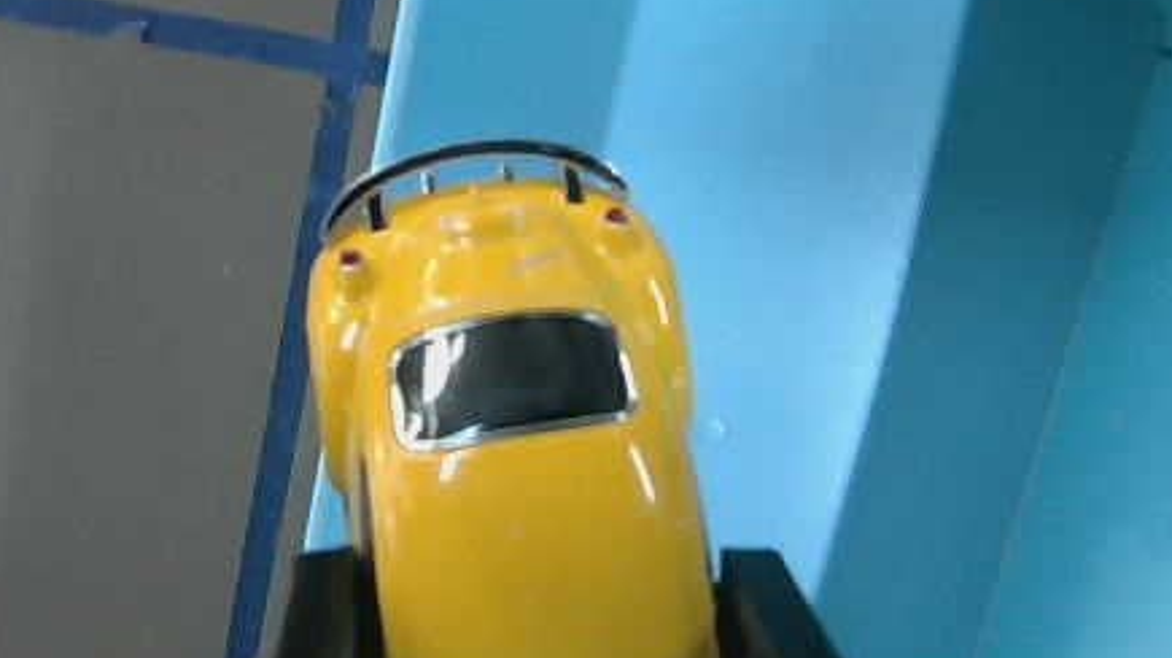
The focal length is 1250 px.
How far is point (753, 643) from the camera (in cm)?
13.6
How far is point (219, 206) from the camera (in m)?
0.360
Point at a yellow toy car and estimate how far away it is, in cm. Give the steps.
Location: (497, 335)
Endpoints: (348, 507), (691, 470)
Size in the image = sqrt((691 - 348)^2 + (507 - 470)^2) = 345 px
Physical size ≈ 3.9 cm
Distance from the camera = focal length * physical size / size in the image = 1250 * 3.9 / 345 = 14.1 cm
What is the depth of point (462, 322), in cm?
14.2
